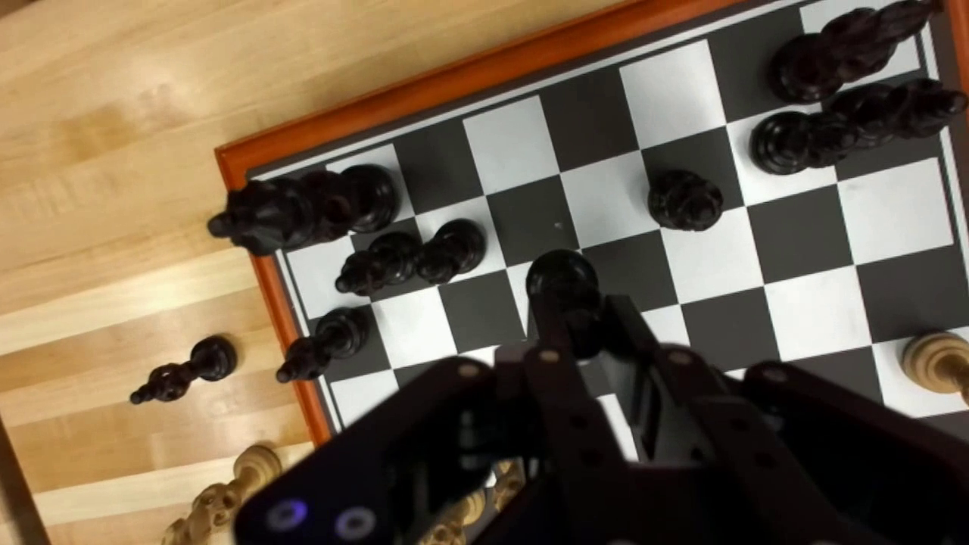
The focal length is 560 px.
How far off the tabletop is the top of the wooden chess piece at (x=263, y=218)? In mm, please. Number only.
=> 138
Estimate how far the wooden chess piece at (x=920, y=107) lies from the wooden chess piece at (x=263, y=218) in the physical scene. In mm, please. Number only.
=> 233
